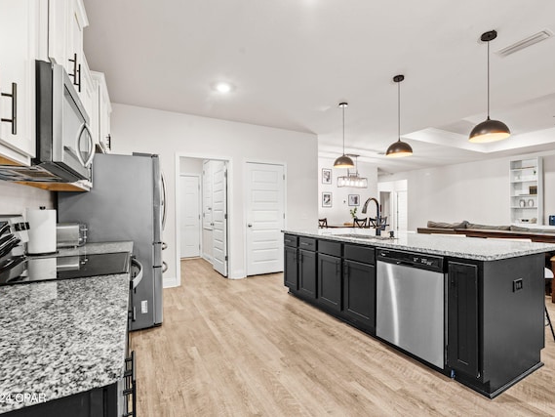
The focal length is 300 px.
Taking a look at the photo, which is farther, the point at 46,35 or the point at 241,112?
the point at 241,112

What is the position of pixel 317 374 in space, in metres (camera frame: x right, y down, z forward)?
(0.28, 1.17, 2.11)

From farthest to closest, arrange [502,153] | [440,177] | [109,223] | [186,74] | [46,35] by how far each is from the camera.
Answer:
[440,177] → [502,153] → [186,74] → [109,223] → [46,35]

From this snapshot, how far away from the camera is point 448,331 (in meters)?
1.98

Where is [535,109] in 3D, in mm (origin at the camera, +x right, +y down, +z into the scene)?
(4294, -1635, 4836)

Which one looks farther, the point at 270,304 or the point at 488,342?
the point at 270,304

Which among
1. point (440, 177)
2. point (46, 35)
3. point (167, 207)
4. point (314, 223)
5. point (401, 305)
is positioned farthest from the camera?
point (440, 177)

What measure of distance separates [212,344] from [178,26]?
272 centimetres

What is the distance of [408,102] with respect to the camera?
4.14 meters

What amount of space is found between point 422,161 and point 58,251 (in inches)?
358

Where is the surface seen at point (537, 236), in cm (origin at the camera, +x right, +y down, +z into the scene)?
(352, 38, 393)

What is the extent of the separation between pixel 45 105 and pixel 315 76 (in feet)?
9.48

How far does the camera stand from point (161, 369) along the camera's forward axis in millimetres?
2226

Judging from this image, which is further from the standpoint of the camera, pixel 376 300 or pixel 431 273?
pixel 376 300

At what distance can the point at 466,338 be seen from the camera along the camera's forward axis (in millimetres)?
1868

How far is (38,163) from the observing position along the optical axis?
3.69ft

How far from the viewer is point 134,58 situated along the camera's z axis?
3.07 m

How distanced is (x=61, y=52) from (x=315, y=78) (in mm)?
2630

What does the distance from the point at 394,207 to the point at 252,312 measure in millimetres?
9741

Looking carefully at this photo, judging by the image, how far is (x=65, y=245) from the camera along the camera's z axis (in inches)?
94.0

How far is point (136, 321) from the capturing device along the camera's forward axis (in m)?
2.87

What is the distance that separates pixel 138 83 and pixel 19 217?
2.41 meters

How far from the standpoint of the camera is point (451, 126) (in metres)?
6.04
